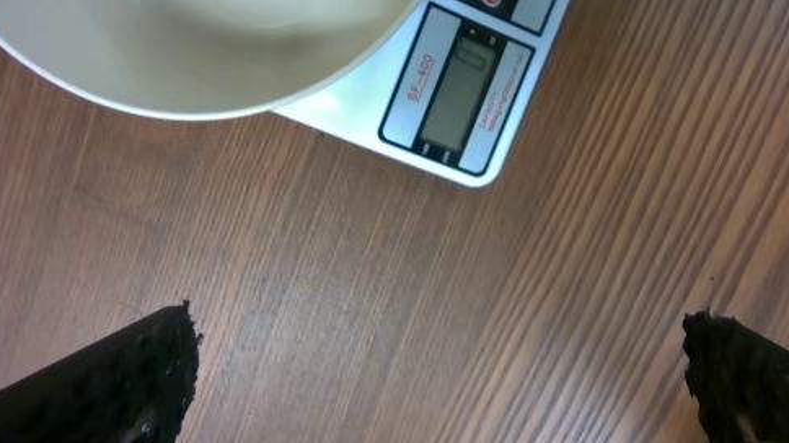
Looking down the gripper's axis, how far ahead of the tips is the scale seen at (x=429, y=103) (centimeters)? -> 16.4
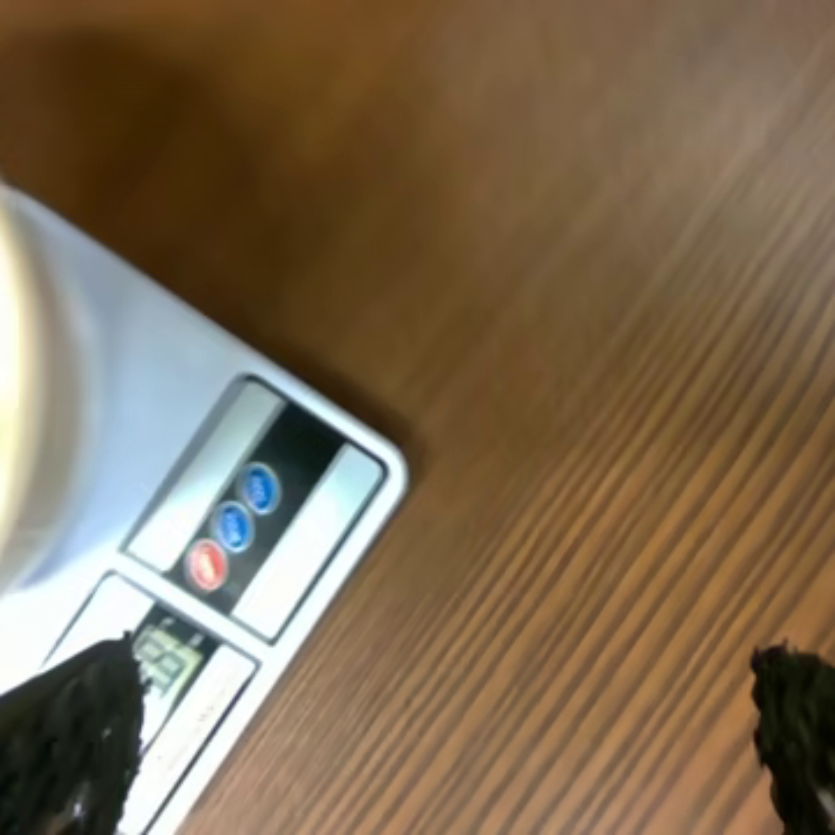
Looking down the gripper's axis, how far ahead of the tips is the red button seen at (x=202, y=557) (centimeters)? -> 11.6
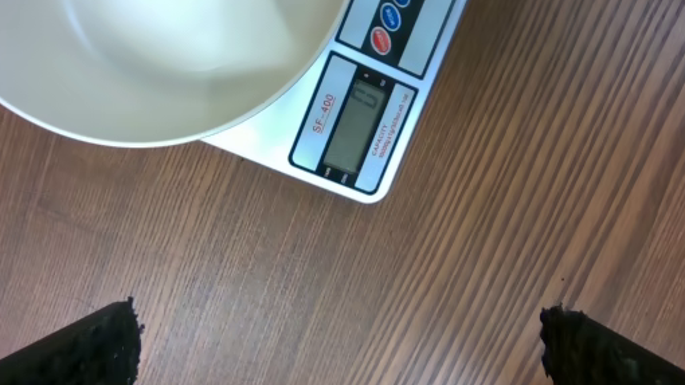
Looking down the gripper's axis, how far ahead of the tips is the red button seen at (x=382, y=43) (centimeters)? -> 18.4
